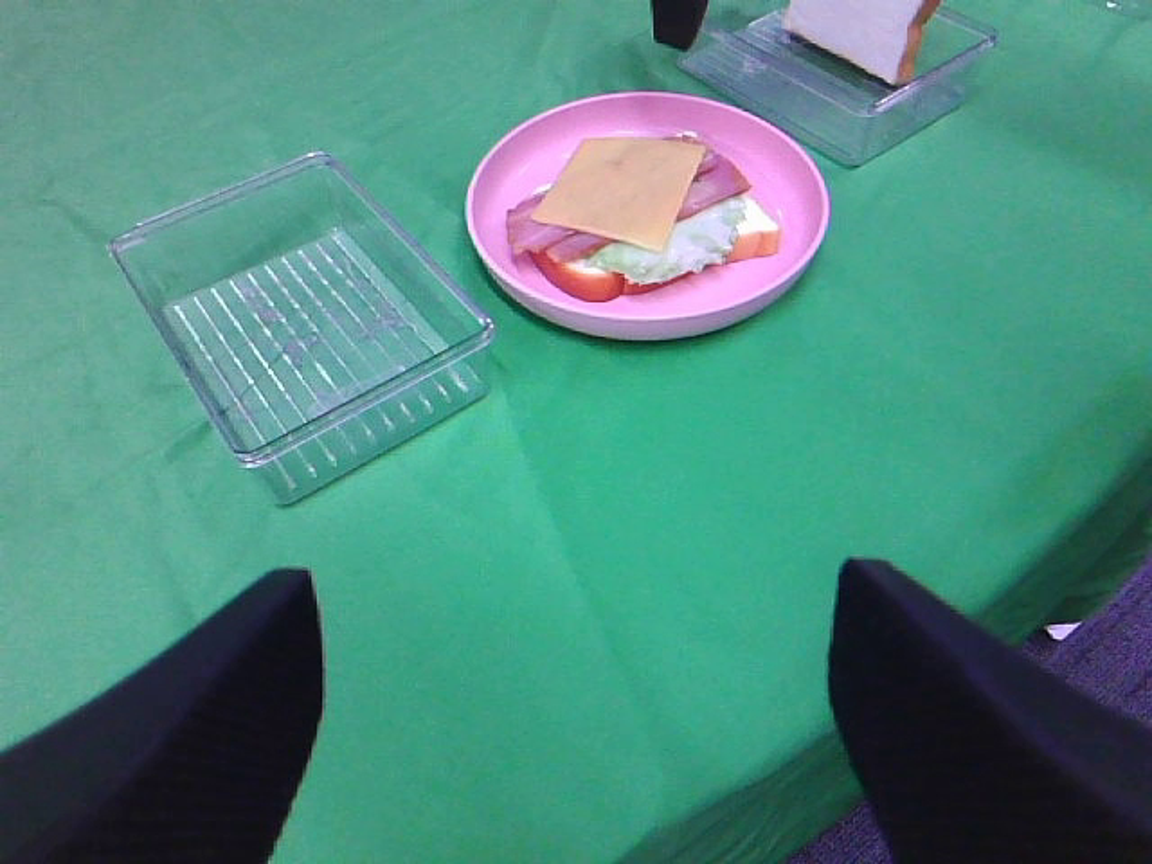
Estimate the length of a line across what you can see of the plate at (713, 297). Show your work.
Actual size ≈ 20.8 cm
Opposite edges: (467, 216), (827, 216)
Size in pixels = 827 − 467 = 360 px
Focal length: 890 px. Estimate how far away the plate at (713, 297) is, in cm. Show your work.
Depth = focal length × actual size / size in pixels = 890 × 20.8 / 360 = 51.4 cm
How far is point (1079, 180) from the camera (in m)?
0.565
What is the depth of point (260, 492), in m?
0.434
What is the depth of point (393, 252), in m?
0.503
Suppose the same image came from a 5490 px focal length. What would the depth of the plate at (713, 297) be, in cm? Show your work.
Depth = focal length × actual size / size in pixels = 5490 × 20.8 / 360 = 317.2 cm
